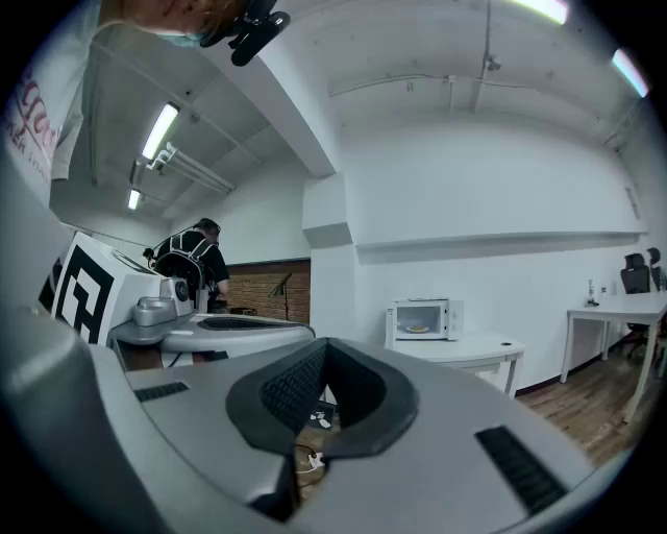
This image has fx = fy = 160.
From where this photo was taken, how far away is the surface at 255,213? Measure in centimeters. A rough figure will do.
193 centimeters.

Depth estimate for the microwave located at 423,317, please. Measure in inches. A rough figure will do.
43 inches.

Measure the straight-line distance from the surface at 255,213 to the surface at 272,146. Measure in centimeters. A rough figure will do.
105 centimeters.

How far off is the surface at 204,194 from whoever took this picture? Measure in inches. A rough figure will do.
105 inches.

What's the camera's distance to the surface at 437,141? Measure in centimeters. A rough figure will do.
116 centimeters.

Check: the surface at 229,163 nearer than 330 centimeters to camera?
Yes.

